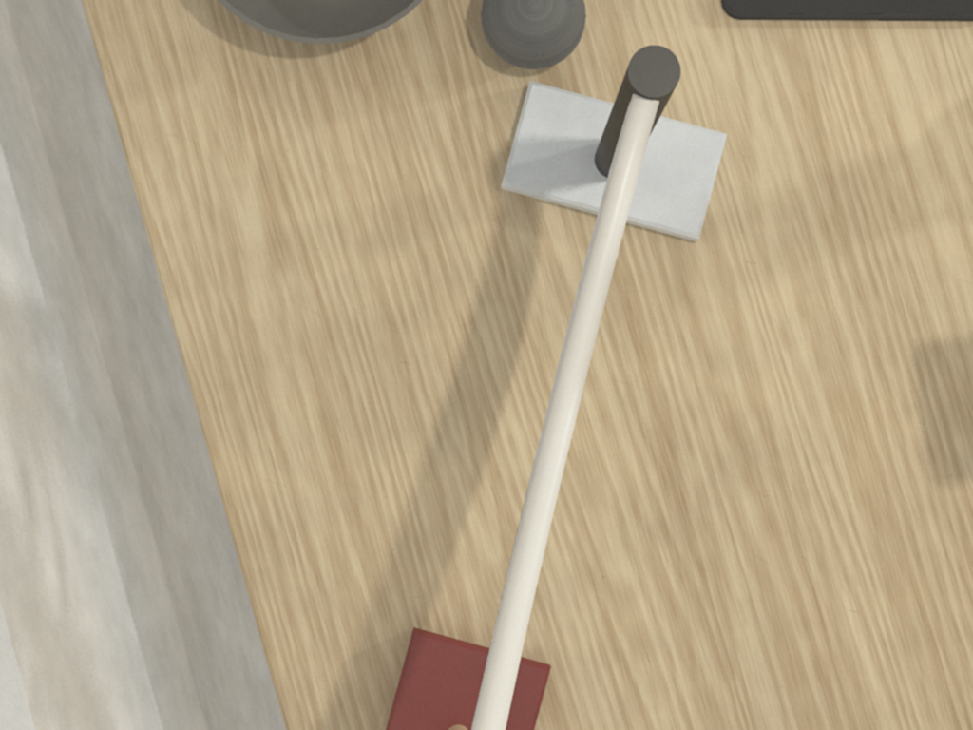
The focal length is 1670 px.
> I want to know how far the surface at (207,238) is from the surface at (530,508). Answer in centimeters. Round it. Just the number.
35
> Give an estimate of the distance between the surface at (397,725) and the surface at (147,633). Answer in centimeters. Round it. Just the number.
17
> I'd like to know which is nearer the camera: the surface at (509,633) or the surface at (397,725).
surface at (509,633)
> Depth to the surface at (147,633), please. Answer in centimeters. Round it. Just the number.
96
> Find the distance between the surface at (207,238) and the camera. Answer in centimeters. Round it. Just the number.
92
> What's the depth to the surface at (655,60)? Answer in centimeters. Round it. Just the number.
69
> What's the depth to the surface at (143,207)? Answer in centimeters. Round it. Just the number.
92
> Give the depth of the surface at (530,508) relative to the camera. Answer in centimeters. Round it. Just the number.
65
